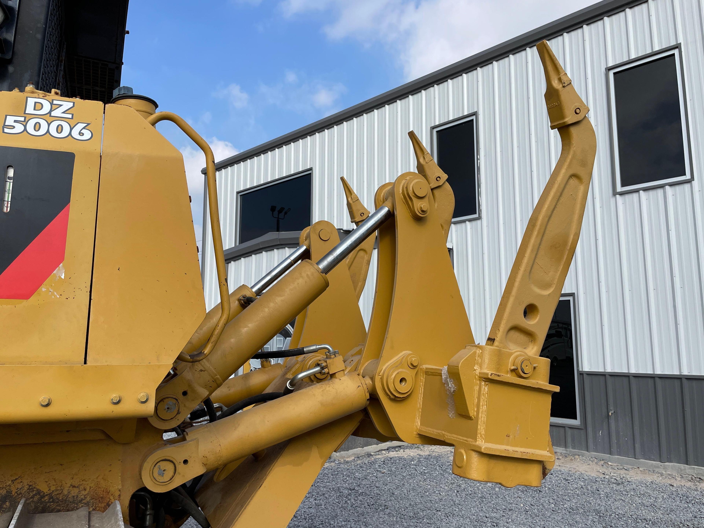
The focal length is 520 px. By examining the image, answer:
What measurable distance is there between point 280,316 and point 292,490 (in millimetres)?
761

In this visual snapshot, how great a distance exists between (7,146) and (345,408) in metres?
1.61

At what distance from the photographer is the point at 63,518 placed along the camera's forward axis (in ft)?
5.72

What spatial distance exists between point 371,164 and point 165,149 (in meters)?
8.73

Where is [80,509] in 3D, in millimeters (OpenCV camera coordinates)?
(-952, 860, 1831)

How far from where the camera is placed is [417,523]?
482cm

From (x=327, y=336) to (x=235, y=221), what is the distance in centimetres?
993

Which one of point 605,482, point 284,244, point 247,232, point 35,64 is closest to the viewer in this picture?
point 35,64

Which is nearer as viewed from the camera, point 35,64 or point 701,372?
point 35,64

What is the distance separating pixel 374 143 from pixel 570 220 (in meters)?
8.17

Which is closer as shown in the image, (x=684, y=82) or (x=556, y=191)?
(x=556, y=191)

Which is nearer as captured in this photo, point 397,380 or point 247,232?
point 397,380

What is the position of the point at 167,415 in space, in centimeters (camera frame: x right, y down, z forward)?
(-72, 59, 205)

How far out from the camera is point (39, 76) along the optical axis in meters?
2.21

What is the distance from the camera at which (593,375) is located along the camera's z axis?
7418mm

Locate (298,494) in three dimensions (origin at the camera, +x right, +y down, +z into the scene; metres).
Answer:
(-0.24, 1.01, 2.30)

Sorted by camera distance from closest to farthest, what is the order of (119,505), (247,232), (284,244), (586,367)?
(119,505)
(586,367)
(284,244)
(247,232)

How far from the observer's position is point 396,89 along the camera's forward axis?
33.0ft

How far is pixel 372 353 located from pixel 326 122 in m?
9.32

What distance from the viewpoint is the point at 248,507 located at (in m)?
2.19

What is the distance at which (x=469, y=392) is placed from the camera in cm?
218

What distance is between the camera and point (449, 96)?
369 inches

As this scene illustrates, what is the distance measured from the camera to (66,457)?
1874 millimetres
